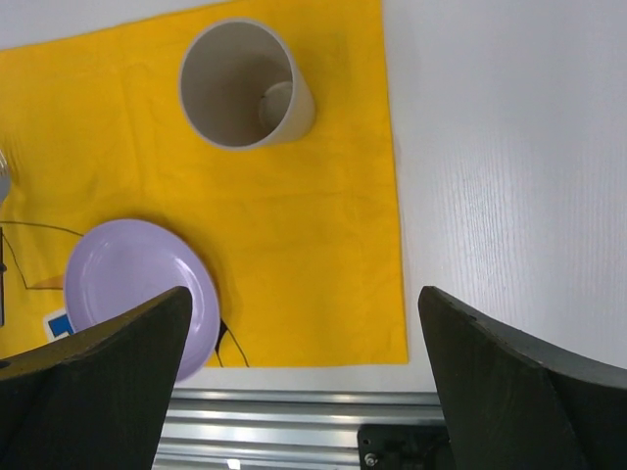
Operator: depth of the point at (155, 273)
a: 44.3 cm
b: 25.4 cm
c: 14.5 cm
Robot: a
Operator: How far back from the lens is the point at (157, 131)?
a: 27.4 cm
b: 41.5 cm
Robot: b
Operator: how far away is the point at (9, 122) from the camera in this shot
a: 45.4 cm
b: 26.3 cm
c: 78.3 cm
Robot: a
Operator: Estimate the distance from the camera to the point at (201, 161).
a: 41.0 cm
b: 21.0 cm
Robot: a
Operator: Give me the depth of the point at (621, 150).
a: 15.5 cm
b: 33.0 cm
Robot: b
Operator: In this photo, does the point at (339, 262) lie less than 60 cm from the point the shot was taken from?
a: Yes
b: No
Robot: a
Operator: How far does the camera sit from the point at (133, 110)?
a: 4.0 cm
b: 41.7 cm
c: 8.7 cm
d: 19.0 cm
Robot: b
